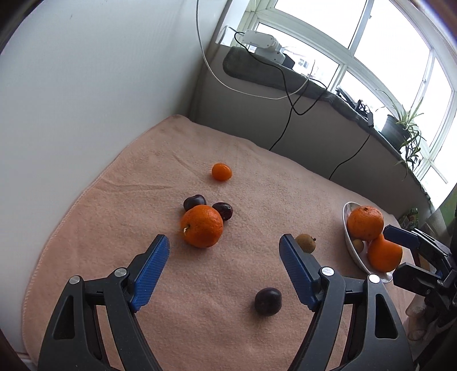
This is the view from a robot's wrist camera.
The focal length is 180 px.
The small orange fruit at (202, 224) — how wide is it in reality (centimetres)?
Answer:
That'd be about 4 centimetres.
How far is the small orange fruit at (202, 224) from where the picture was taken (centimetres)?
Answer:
Estimated at 15 centimetres.
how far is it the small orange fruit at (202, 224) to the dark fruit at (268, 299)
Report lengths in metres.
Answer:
I get 0.09 metres.
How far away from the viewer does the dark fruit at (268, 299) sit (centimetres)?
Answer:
About 13 centimetres from the camera.
